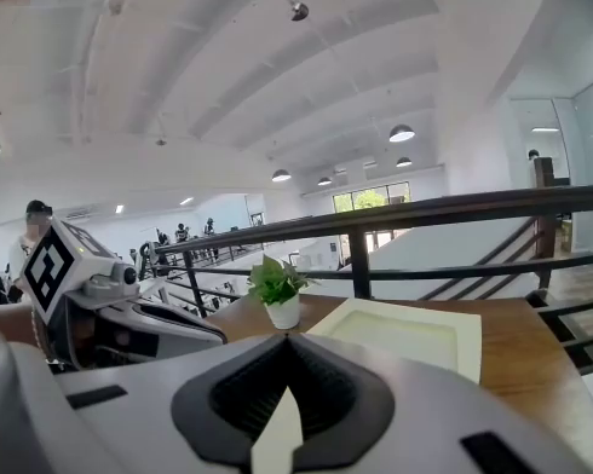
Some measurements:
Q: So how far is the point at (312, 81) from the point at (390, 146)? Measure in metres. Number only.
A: 3.53
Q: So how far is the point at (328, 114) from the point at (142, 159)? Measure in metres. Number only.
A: 4.50
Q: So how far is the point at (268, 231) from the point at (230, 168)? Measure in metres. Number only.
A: 4.97
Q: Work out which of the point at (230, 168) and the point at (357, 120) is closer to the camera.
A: point at (357, 120)
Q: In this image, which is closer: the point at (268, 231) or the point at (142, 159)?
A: point at (268, 231)
